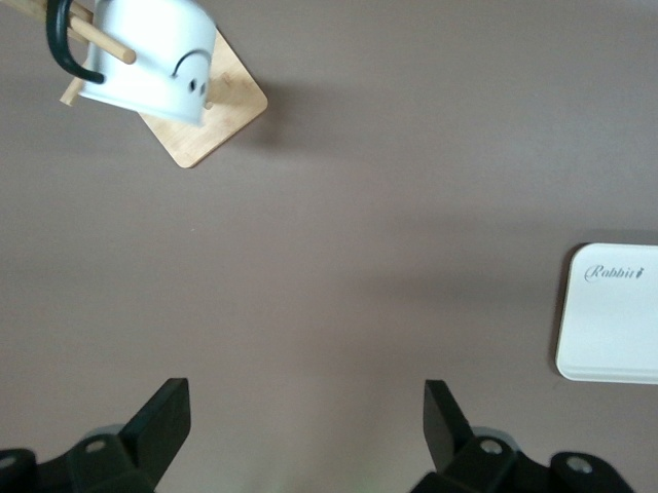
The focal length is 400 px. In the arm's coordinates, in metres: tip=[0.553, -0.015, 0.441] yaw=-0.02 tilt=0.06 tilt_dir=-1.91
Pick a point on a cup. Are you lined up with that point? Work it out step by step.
Cup: pixel (170, 33)
Spot straight below the gripper: (331, 248)
Error right in the picture ≈ -0.106 m
Error up in the picture ≈ 0.200 m
Picture right, in the arm's axes = (cos(yaw), sin(yaw)) = (cos(-0.02), sin(-0.02)) = (1.000, -0.020)
Picture up, in the arm's axes = (-sin(yaw), cos(yaw)) = (0.020, 1.000)
Move = error right * picture right + error up * picture up = -0.106 * (1.000, -0.020) + 0.200 * (0.020, 1.000) = (-0.102, 0.202) m
Goal = tip + move = (0.553, -0.015) + (-0.102, 0.202) = (0.451, 0.187) m
Length of the move = sqrt((-0.102)^2 + 0.202^2) = 0.226 m
Lined up (within 0.02 m)? 0.226 >= 0.02, so no
